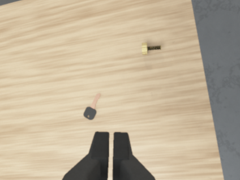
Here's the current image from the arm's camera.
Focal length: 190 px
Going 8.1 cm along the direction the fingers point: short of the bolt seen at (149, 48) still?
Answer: yes
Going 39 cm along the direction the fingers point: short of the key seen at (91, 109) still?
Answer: no
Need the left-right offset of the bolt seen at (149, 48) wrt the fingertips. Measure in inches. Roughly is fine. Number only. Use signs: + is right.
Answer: 2
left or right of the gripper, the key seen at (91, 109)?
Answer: left
